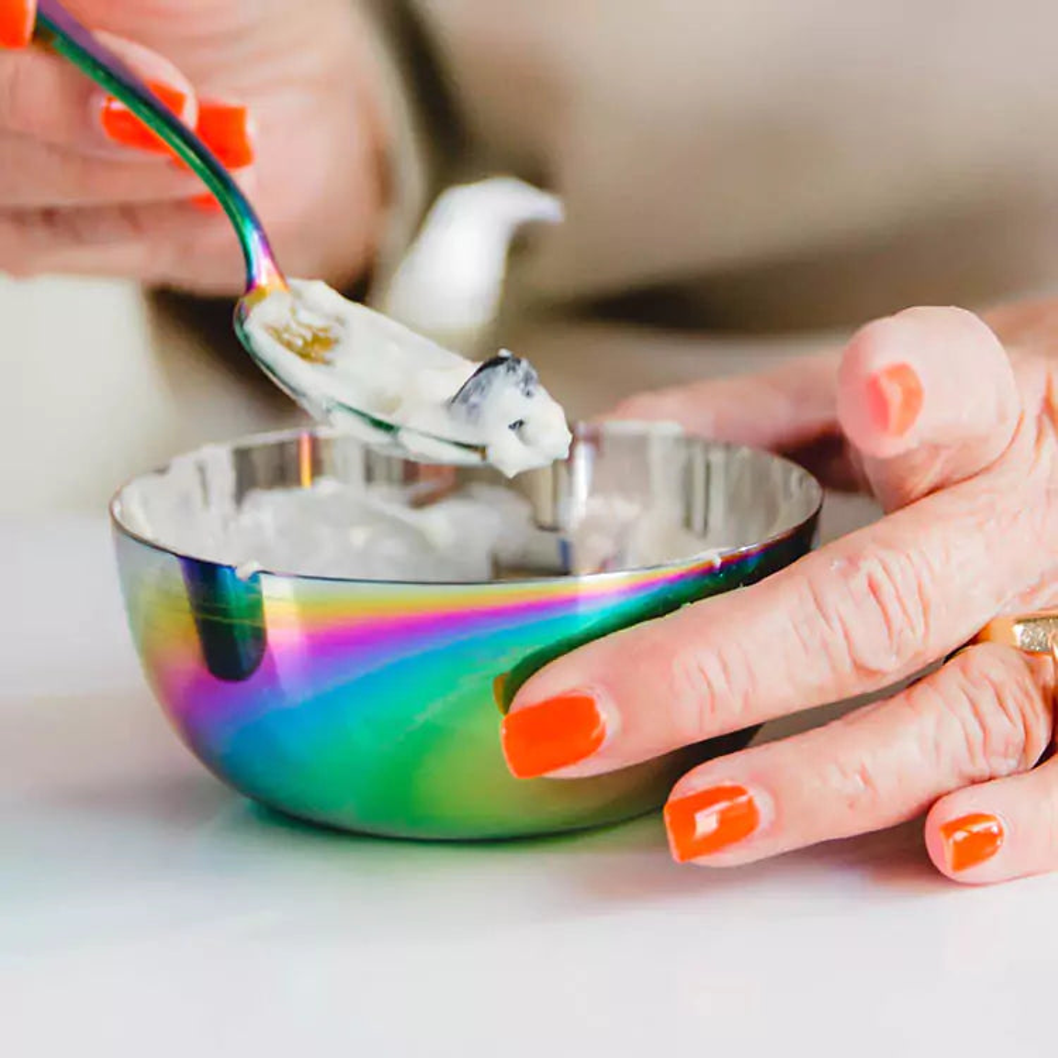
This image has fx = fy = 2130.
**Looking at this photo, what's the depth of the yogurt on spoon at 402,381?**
about 15 in

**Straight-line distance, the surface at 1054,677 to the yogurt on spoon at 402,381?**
about 5 in

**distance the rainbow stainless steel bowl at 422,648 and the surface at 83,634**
about 6 in

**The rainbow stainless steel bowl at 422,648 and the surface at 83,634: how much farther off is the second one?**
about 5 in

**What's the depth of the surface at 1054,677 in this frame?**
about 14 in

